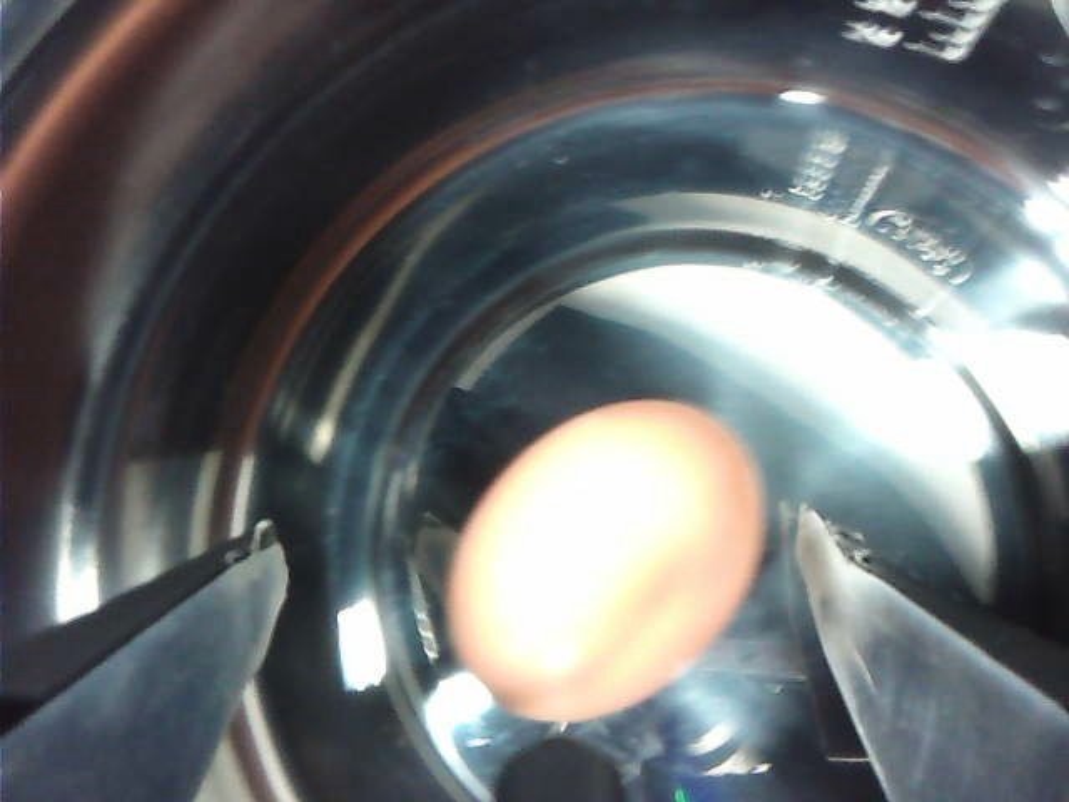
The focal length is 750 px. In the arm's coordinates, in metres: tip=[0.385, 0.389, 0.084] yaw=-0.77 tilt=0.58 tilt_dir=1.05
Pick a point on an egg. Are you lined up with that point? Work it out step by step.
Egg: pixel (605, 553)
Spot straight below the gripper: (547, 544)
Error right in the picture ≈ 0.013 m
Error up in the picture ≈ -0.002 m
Picture right, in the arm's axes = (cos(yaw), sin(yaw)) = (cos(-0.77), sin(-0.77)) = (0.718, -0.696)
Picture up, in the arm's axes = (-sin(yaw), cos(yaw)) = (0.696, 0.718)
Move = error right × picture right + error up × picture up = 0.013 × (0.718, -0.696) + (-0.002) × (0.696, 0.718) = (0.008, -0.010) m
Goal = tip + move = (0.385, 0.389) + (0.008, -0.010) = (0.393, 0.379) m
Length of the move = √(0.008² + (-0.010)²) = 0.013 m
Lined up (within 0.02 m)? 0.013 < 0.02, so yes
